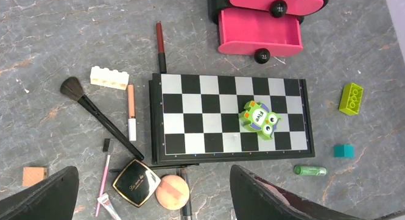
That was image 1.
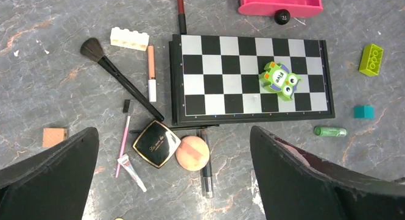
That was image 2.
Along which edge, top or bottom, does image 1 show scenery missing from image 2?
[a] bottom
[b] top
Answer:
[b] top
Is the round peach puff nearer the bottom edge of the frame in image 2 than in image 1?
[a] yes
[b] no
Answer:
[b] no
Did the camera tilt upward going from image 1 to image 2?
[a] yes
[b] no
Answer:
[b] no
